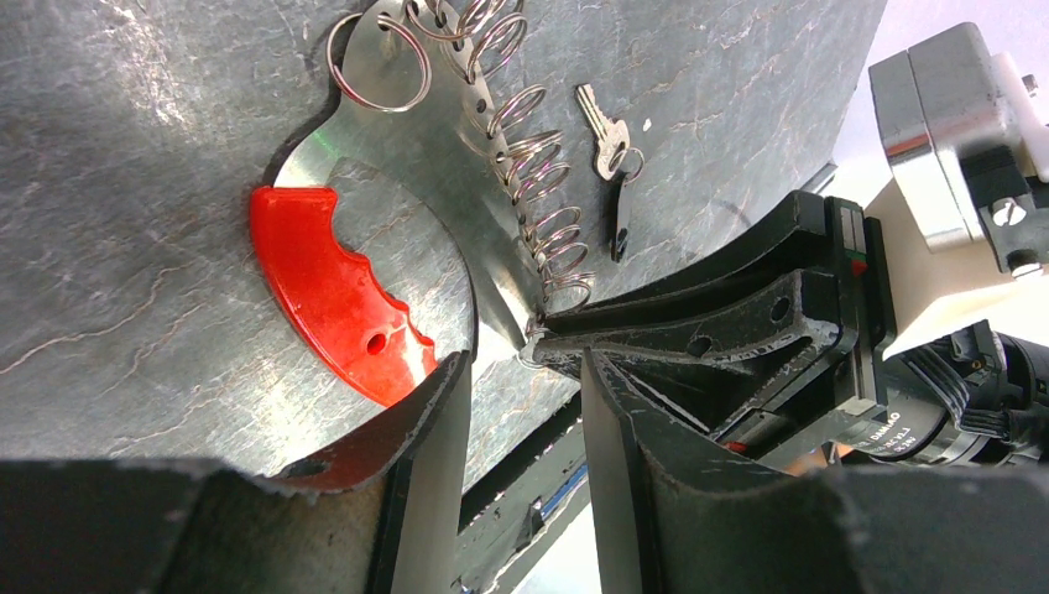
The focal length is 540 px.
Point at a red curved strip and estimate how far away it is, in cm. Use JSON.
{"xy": [355, 327], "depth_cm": 15.6}
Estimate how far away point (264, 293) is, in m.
0.133
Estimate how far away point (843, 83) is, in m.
0.528
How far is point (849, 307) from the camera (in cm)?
15.0
